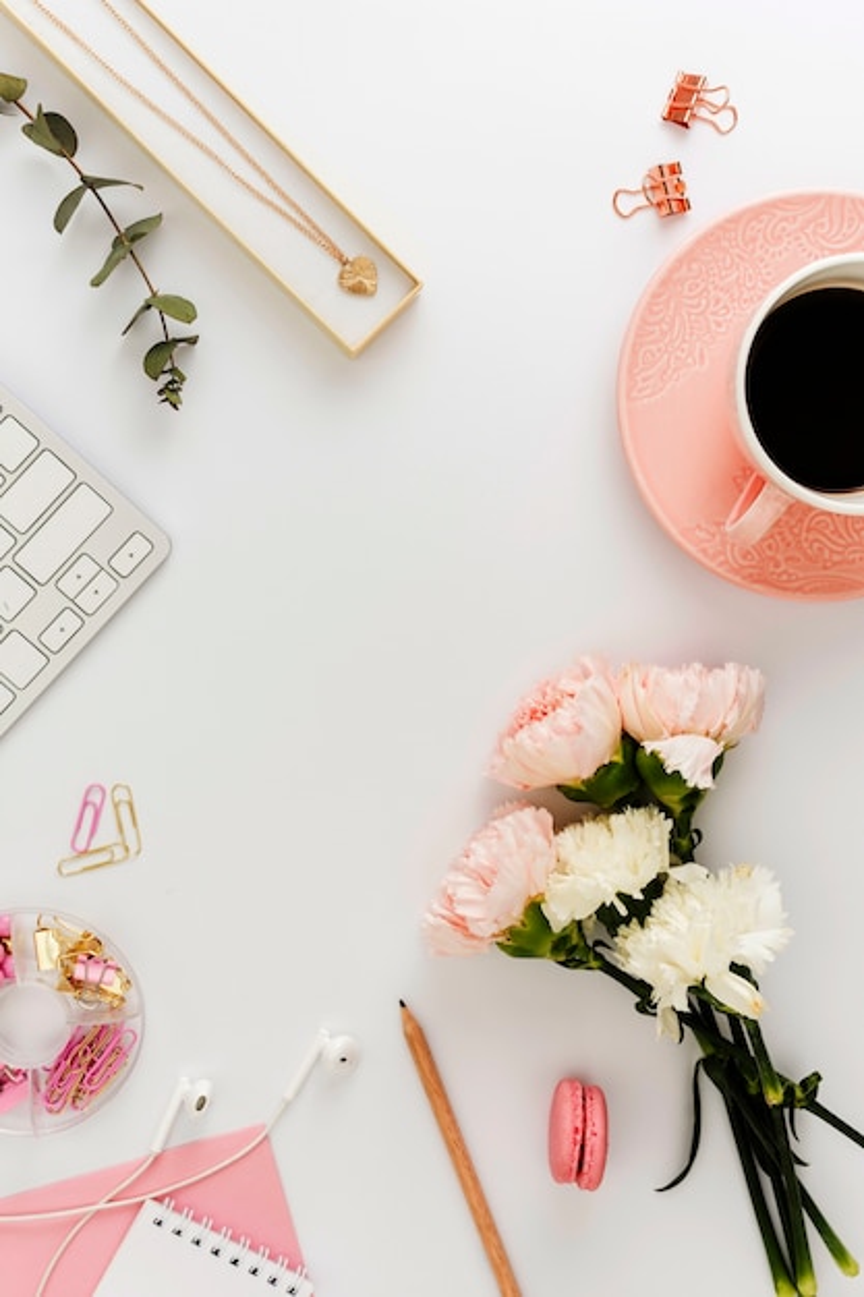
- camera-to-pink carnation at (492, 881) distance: 24.3 inches
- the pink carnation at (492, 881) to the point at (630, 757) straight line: 2.7 inches
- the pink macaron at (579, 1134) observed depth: 25.8 inches
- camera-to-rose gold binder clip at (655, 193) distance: 25.4 inches
